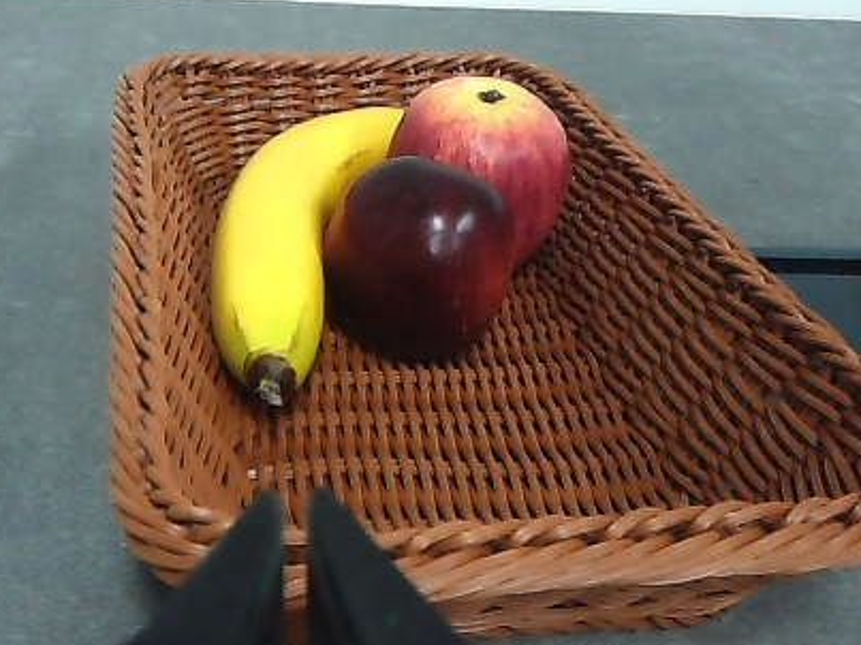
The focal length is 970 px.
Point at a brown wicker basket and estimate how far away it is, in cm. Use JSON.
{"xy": [656, 443], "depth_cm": 30.3}
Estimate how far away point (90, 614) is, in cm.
25.1
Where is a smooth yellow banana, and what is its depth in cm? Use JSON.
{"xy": [283, 199], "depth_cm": 34.3}
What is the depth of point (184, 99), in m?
0.422
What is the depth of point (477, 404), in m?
0.322
